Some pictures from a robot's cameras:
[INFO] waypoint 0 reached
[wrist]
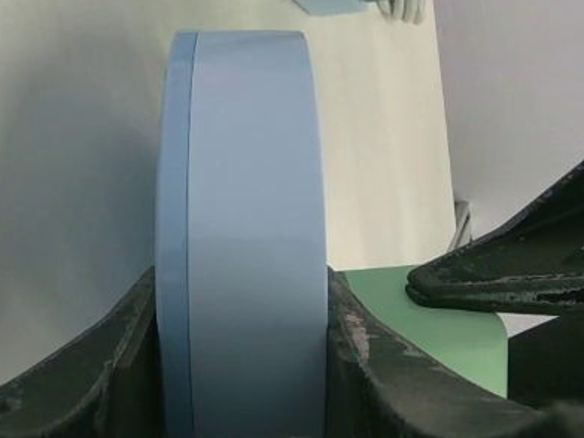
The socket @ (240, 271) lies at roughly 10.4 centimetres from the camera.
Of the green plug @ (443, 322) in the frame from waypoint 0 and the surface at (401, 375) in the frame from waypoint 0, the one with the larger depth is the green plug @ (443, 322) in the frame from waypoint 0.
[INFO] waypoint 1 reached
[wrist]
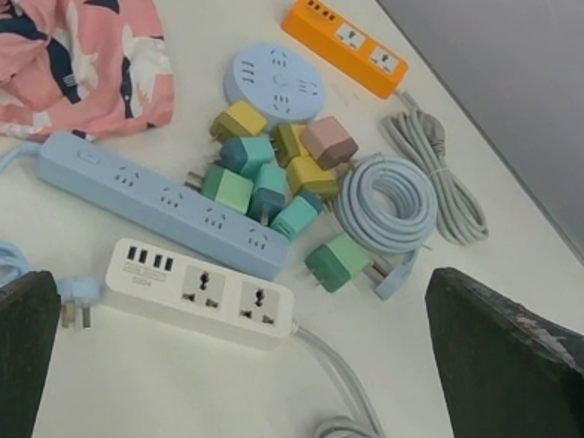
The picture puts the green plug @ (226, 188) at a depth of 58.8 centimetres.
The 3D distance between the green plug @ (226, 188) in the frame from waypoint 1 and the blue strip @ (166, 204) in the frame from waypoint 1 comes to 6.8 centimetres.
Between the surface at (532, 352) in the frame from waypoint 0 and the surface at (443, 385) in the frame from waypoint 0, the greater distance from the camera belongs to the surface at (532, 352) in the frame from waypoint 0.
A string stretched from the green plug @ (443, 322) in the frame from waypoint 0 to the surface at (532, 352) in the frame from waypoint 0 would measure 3.1 centimetres.
